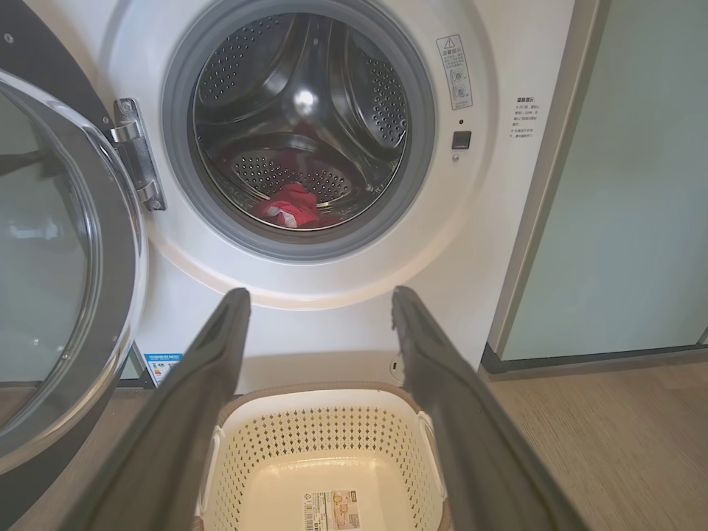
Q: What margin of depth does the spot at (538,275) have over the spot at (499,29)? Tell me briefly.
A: The difference in camera distance, the spot at (538,275) minus the spot at (499,29), is 201 millimeters.
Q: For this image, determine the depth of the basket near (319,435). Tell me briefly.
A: Seen from the camera, the basket near (319,435) lies at a depth of 589 millimeters.
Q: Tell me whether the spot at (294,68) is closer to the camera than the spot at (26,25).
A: no
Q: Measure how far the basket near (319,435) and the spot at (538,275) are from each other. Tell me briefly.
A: The basket near (319,435) and the spot at (538,275) sit about 429 millimeters from each other.
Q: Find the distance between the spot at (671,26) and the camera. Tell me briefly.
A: The spot at (671,26) has a depth from the camera of 393 millimeters.
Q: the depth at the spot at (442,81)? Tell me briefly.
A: From the lens, the spot at (442,81) is about 410 millimeters away.
